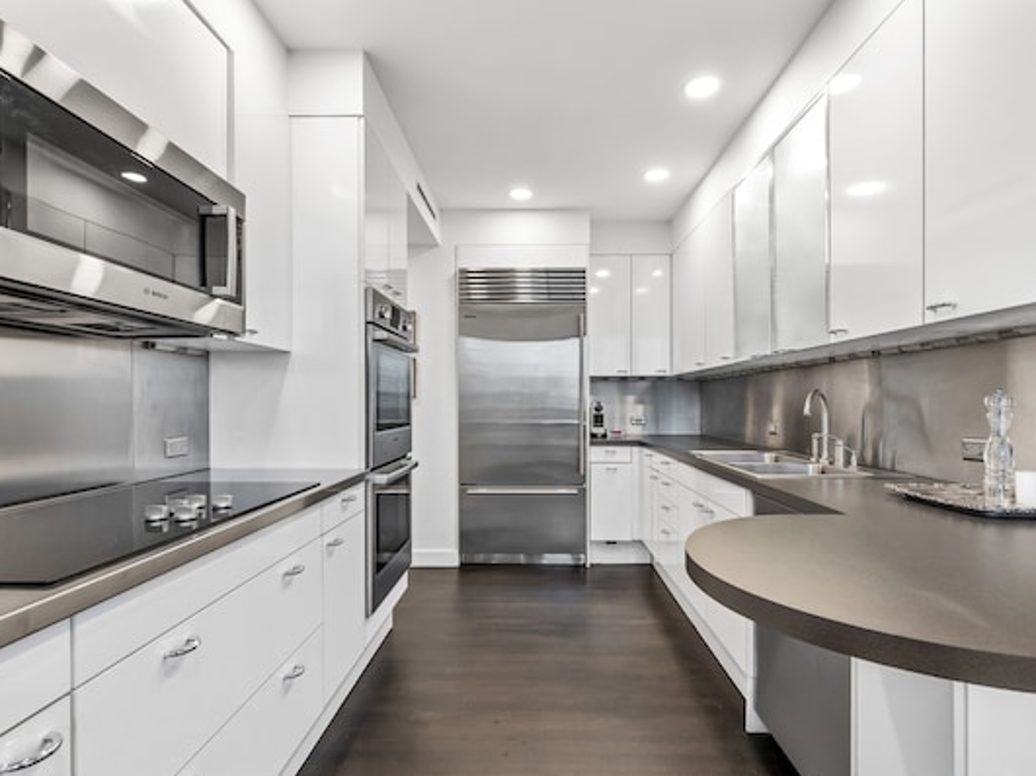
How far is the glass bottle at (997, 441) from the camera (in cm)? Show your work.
Edges: (998, 389), (998, 508)
Actual size ~ 30.2 cm
Apparent size = 508 - 389 = 119 px
Focal length ~ 620 px
Depth = focal length * actual size / apparent size = 620 * 30.2 / 119 = 157.3 cm
